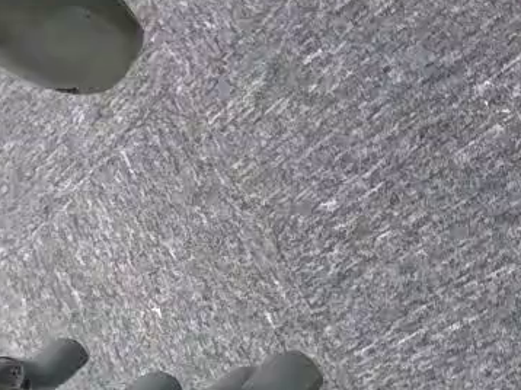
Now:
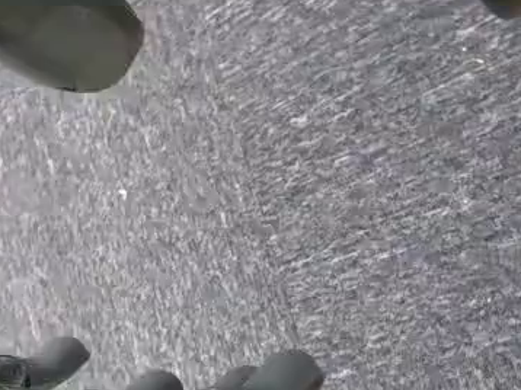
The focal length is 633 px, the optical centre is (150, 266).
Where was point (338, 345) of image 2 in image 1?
out of view
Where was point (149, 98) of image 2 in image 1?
[166, 211]
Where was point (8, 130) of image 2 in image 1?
[26, 268]
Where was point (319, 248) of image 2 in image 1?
[381, 331]
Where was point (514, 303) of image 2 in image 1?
out of view
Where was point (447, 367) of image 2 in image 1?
out of view
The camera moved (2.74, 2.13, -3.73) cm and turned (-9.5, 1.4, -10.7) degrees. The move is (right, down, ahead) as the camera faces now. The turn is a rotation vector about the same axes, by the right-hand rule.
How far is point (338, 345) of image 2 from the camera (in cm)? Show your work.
Match in image 1: out of view, so can't triangulate
Estimated depth ≈ 67.1 cm
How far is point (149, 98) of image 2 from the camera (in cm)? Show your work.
Match in image 1: (166, 211)
Lens distortion: small
Corrected for the turn = (166, 211) rotated by (9.5, -1.4, 10.7) degrees = (171, 106)
Disparity in x = 171 − 149 = 22 px
Pixels from centre = 171 − 150 = 21 px
Depth = (focal length × move right − pixels from centre × move ahead) ÷ disparity = (633 × 2.74 − 21 × (-3.73)) ÷ 22 = (1734.42 − (-78.33)) ÷ 22 = 1812.75 ÷ 22 = 82.4 cm
